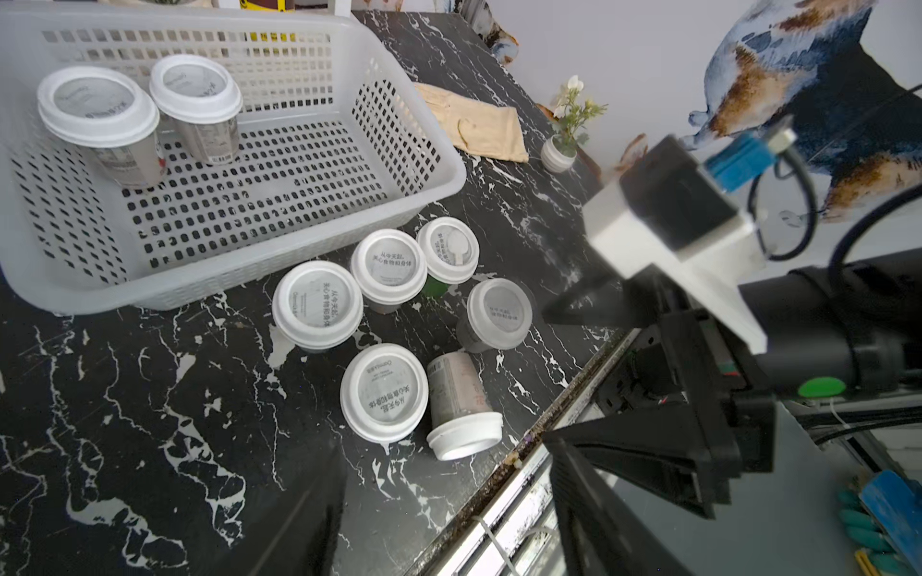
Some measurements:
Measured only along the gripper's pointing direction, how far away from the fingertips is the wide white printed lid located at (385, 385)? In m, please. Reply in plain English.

In the gripper's forward direction, the gap from the tips to the wide white printed lid located at (385, 385) measures 0.138 metres.

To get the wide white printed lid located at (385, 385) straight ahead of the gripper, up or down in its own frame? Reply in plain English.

To aim directly at the wide white printed lid located at (385, 385), the end effector must shift, in its own frame, down.

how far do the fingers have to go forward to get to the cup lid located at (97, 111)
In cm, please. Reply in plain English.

Looking down the gripper's axis, the fingertips are behind the cup lid located at (97, 111) by 23.3 centimetres.

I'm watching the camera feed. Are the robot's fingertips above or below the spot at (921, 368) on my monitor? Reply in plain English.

In the photo, the robot's fingertips are below the spot at (921, 368).

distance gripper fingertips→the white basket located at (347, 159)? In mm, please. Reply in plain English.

The distance from the fingertips to the white basket located at (347, 159) is 417 millimetres.

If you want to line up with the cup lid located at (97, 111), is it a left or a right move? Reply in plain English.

The lateral correction needed for the cup lid located at (97, 111) is to the left.

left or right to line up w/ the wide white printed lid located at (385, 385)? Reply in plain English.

Compared with the jaws, the wide white printed lid located at (385, 385) is off to the left.

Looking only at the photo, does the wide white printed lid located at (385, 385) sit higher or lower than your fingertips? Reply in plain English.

The wide white printed lid located at (385, 385) is higher in the photo.

